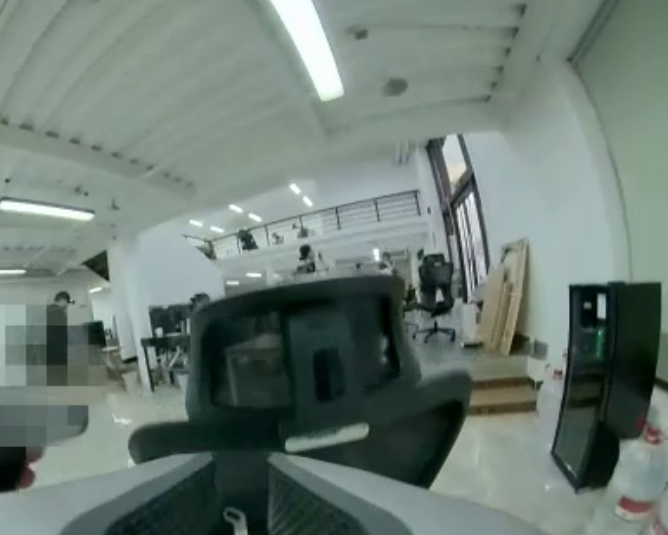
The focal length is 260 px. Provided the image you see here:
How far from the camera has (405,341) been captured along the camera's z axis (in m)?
0.384

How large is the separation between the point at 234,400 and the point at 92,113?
2.574 meters

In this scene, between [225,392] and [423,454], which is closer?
[225,392]

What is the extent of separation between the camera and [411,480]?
1.172 feet

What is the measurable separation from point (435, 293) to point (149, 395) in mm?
4384

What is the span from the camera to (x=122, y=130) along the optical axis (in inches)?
71.42

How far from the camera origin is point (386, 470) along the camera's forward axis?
1.078 feet

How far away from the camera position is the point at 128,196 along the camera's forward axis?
2860mm

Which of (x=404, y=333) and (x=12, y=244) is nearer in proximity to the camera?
(x=404, y=333)

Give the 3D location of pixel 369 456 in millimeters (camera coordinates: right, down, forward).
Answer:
(63, 247, 305)

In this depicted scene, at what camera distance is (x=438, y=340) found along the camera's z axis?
3.880 m

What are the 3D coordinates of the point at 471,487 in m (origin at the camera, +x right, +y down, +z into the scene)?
(0.910, 1.188, 1.206)

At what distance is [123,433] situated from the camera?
1681 mm

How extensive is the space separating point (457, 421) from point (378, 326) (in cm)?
21.4

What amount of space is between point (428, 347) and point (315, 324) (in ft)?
12.167

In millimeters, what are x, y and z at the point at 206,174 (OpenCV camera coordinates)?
(-1546, -1273, 3100)

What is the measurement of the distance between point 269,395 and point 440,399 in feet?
0.775

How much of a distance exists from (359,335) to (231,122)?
2.713m

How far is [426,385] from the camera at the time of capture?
0.331m

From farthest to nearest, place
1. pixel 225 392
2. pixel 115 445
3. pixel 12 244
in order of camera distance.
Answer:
pixel 12 244 > pixel 115 445 > pixel 225 392

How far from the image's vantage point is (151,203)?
3239mm

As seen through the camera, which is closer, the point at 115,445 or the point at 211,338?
the point at 211,338

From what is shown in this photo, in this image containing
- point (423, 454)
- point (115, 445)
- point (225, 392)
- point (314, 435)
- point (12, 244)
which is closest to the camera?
point (314, 435)
